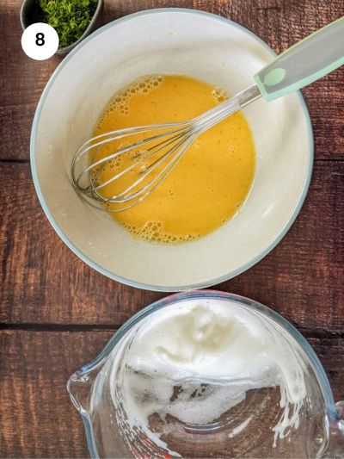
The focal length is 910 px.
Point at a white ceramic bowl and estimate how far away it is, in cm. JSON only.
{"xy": [188, 58], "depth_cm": 71.4}
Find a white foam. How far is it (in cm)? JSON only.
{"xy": [203, 367], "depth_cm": 73.0}
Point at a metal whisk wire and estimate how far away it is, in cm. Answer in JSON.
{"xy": [144, 153], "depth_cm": 72.1}
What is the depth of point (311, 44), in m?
0.636
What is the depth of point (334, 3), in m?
0.728
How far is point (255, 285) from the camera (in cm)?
73.0
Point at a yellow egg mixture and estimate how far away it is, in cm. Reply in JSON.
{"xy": [193, 173], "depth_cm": 71.8}
